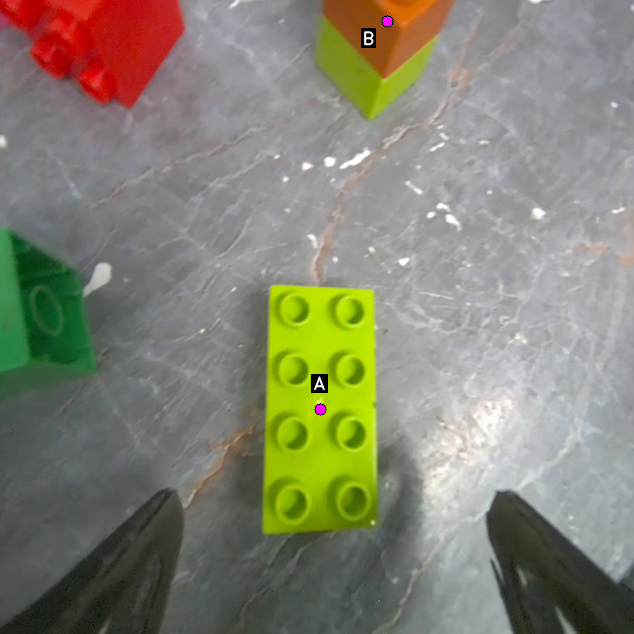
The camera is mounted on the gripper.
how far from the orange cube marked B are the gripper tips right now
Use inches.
5.3 in.

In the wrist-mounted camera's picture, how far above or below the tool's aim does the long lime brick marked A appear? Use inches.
Up 0.8 in.

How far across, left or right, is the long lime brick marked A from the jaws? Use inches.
Left 0.2 in.

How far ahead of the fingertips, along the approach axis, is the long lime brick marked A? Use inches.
0.7 in.

